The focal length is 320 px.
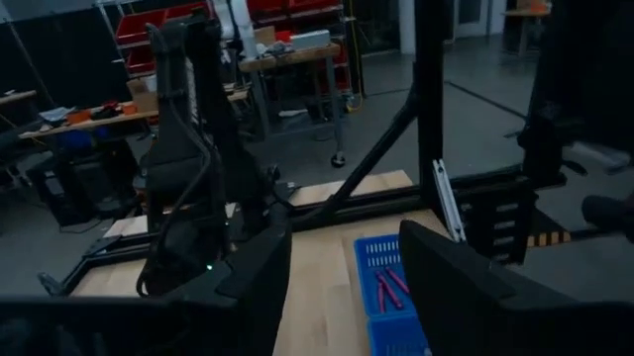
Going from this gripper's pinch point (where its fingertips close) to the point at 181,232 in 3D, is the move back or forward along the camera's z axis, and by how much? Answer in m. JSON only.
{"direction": "forward", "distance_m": 0.201}

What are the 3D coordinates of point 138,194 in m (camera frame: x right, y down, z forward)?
(-1.228, 0.092, 2.166)

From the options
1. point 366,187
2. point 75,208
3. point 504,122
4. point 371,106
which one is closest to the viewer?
point 366,187

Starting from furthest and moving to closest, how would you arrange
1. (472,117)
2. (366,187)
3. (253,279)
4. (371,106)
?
1. (371,106)
2. (472,117)
3. (366,187)
4. (253,279)

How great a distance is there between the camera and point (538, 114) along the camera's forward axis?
60.1cm

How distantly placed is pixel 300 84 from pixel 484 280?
10.998 feet

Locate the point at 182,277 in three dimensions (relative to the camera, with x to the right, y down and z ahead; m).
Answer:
(-0.125, 0.089, 0.293)

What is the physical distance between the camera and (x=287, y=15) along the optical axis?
337.1 centimetres

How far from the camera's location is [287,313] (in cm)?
48.1

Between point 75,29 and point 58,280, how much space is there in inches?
173.66

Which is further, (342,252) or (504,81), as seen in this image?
(504,81)

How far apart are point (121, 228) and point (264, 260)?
2.741ft

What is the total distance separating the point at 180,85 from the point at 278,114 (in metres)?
2.833

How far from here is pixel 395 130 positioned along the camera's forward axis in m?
0.587

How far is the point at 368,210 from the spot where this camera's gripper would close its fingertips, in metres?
0.565

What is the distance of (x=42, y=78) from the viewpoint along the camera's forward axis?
3.824 metres

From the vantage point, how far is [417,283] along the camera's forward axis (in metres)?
0.092

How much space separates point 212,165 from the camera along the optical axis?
0.343 meters

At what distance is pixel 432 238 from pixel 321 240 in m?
0.544

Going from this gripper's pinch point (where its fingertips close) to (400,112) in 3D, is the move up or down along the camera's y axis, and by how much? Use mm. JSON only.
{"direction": "up", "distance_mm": 143}

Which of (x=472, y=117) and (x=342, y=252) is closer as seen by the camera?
(x=342, y=252)

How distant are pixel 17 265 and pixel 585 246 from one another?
3520mm

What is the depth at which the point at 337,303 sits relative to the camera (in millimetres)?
486

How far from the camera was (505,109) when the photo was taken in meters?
3.171

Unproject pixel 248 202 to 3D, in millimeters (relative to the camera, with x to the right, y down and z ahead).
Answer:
(-140, 42, 633)

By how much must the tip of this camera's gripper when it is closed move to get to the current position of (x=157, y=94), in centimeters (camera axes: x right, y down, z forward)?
(-20.1, -12.1, 26.6)

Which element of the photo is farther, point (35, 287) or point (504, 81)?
point (504, 81)
